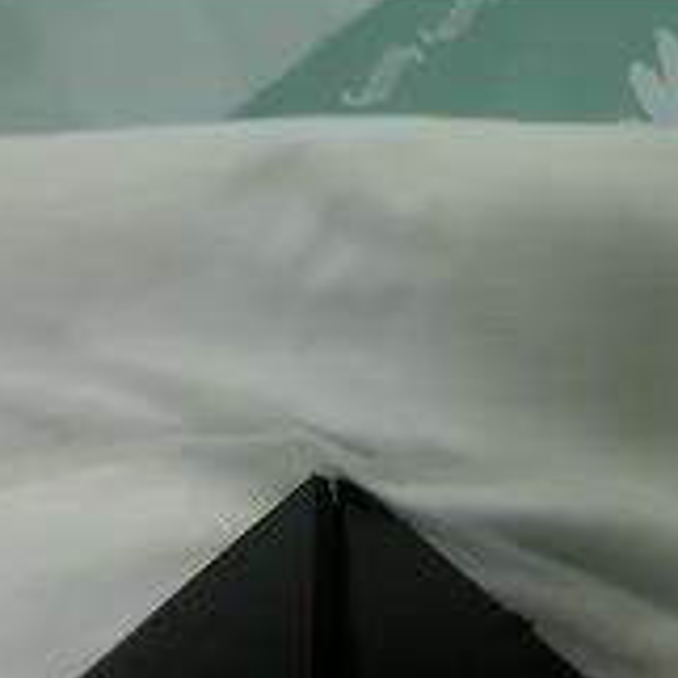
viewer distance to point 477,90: 284 millimeters.
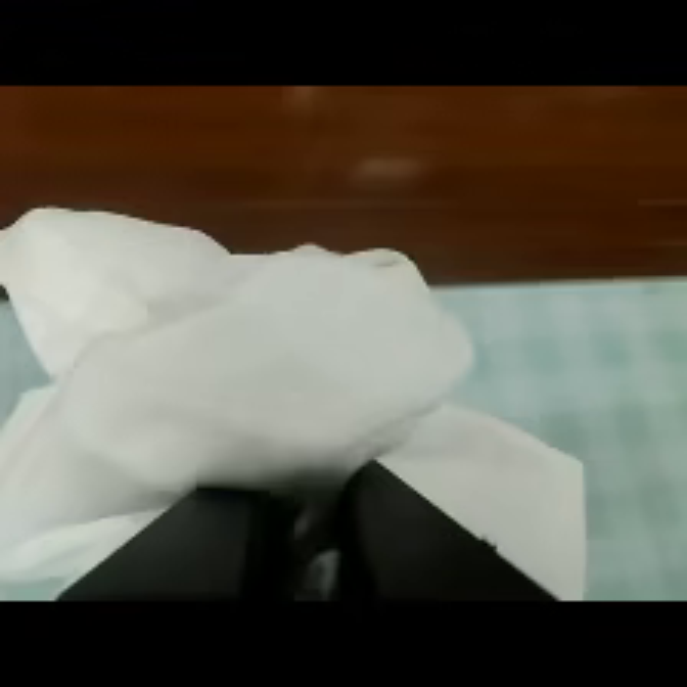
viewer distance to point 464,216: 746 millimeters.
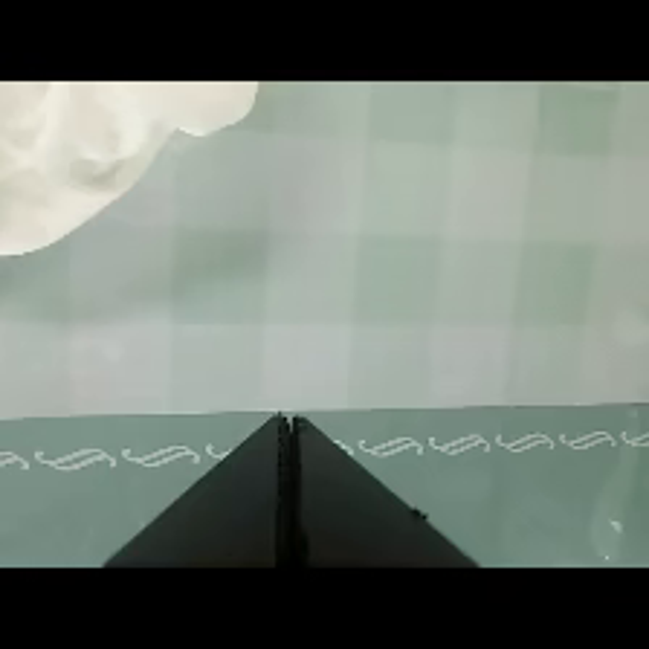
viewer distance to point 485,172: 306 millimeters.
